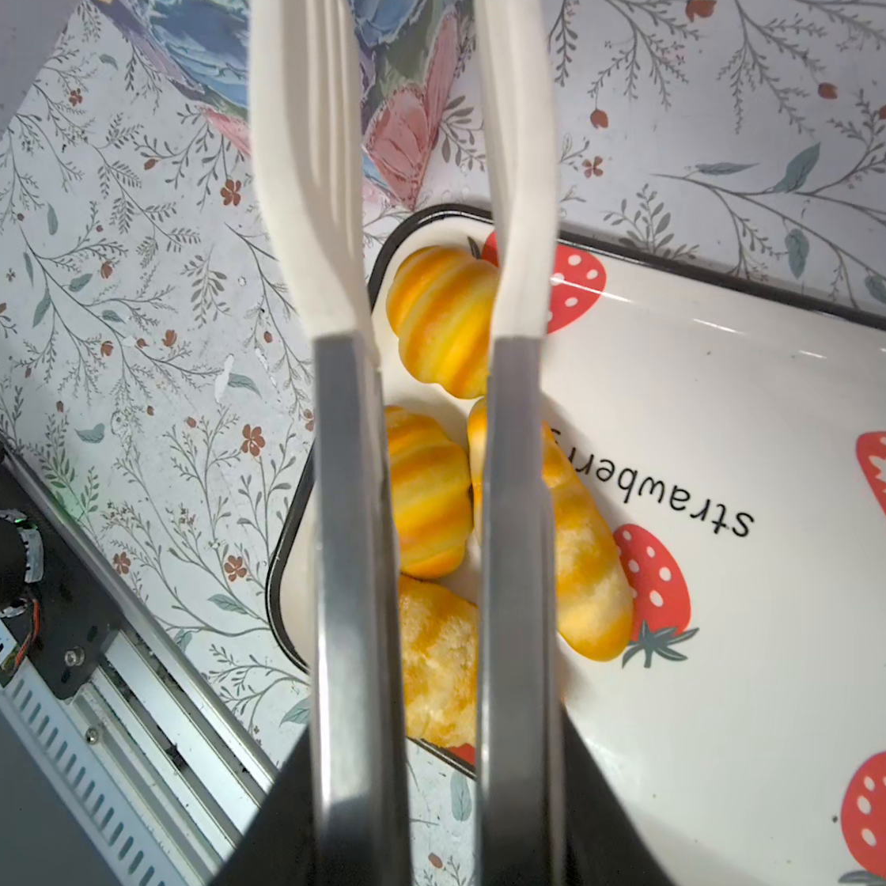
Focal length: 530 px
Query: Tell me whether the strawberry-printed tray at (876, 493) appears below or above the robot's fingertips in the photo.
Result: Above
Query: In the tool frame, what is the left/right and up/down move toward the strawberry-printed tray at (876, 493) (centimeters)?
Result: 20.2cm to the right; 5.3cm down
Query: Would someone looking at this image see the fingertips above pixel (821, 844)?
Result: Yes
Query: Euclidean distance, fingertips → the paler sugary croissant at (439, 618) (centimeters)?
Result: Approximately 16.8cm
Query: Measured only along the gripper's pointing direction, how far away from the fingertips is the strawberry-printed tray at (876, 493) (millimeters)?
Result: Approximately 138mm
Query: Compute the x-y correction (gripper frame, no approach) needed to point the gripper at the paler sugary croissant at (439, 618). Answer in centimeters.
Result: 0.1cm to the right; 11.1cm down
